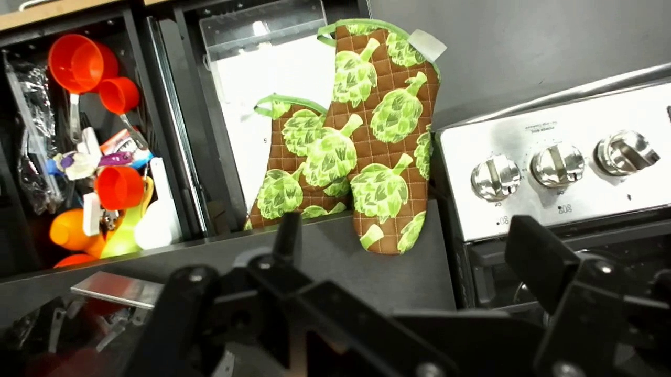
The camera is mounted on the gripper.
How far is the dark counter seen at column 409, row 283 from me, looking through this camera? Roughly 0.536 m.
What depth does the camera see pixel column 343, row 41 at? 0.524 m or so.
How far off is pixel column 176, row 303 from whoever took this picture? 0.095 m, roughly.
